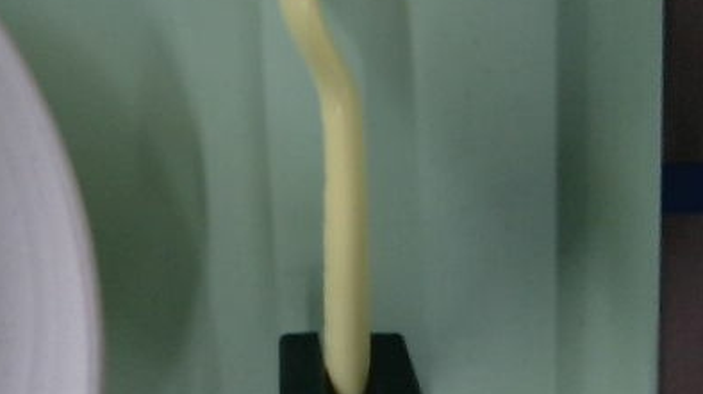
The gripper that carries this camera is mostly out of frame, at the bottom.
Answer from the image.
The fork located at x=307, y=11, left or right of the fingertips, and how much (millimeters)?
Left by 7 mm
